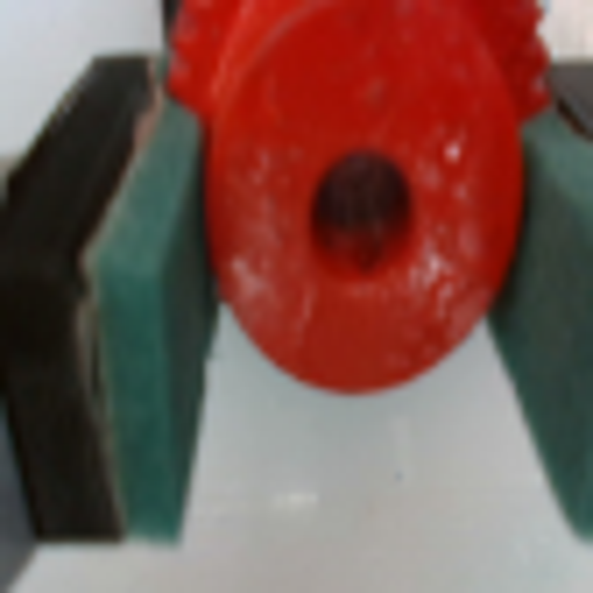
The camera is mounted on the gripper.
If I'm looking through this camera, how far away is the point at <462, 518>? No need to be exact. It's about 0.41 m away.
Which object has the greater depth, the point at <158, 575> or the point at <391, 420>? The point at <158, 575> is deeper.
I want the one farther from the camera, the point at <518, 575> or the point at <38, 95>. The point at <518, 575>.
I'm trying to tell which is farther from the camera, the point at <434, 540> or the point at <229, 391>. I'd go with the point at <434, 540>.
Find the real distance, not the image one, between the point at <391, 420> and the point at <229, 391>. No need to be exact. roughly 0.12 m
